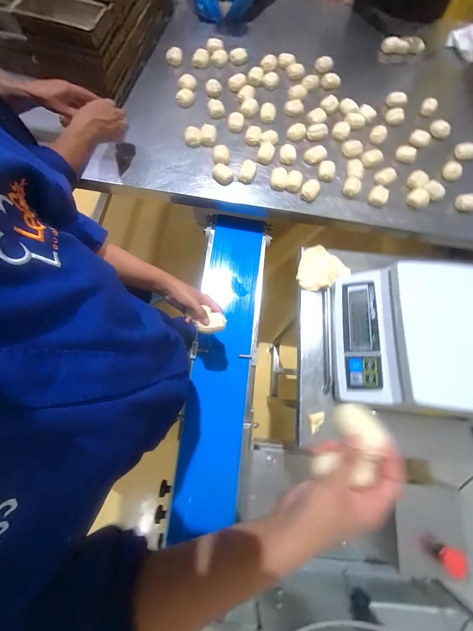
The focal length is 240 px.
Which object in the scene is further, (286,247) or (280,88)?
(286,247)

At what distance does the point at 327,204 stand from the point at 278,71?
58.1cm

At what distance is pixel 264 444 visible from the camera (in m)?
0.674

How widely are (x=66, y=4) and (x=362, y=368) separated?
1.152m

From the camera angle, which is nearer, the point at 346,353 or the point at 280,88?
the point at 346,353

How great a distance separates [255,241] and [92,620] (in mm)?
783

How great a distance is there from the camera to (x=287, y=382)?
4.333 feet

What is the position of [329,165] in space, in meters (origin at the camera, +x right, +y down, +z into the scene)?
(0.268, -0.430, 0.702)

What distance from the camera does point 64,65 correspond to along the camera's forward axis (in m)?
0.725

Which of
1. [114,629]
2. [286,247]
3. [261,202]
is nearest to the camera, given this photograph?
[114,629]

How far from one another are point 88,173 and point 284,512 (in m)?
0.862

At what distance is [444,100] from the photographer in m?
0.889

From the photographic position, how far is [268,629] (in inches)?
16.19

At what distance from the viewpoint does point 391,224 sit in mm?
695

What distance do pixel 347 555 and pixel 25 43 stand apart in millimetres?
1605

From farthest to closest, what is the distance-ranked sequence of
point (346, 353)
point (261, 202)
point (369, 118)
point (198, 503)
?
point (369, 118)
point (261, 202)
point (198, 503)
point (346, 353)

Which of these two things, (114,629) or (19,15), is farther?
(19,15)

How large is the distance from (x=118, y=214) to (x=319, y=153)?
64.3 centimetres

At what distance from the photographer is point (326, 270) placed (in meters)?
0.536

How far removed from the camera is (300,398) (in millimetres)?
473

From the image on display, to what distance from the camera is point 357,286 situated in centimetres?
47.1

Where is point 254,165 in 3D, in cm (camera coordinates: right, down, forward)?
(5.0, -43.2, 70.4)

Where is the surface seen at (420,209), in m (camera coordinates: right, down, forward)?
(0.530, -0.304, 0.704)
